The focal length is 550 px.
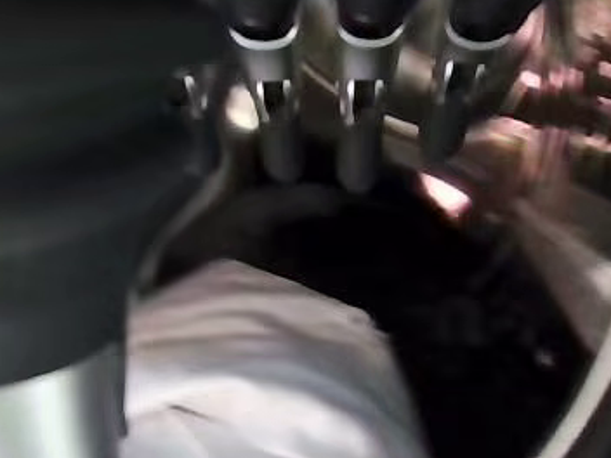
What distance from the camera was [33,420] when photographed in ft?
0.29

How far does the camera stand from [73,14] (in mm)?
53

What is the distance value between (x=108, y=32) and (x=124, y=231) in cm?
2.6

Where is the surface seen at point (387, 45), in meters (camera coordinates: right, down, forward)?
(0.020, -0.044, 0.142)

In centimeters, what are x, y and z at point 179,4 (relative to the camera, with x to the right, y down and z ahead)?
(-1.3, -2.3, 6.1)

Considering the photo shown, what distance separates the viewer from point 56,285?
2.85 inches

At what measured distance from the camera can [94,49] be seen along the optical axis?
0.06m

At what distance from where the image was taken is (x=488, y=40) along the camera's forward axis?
123 mm

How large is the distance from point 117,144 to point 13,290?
24mm

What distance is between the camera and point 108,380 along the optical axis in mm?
98

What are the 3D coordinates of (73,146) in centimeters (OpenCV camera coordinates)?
(-2.6, -0.9, 6.2)

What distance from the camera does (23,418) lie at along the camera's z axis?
8.7 centimetres

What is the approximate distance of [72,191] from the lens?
0.212ft

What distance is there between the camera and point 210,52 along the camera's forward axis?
0.07m
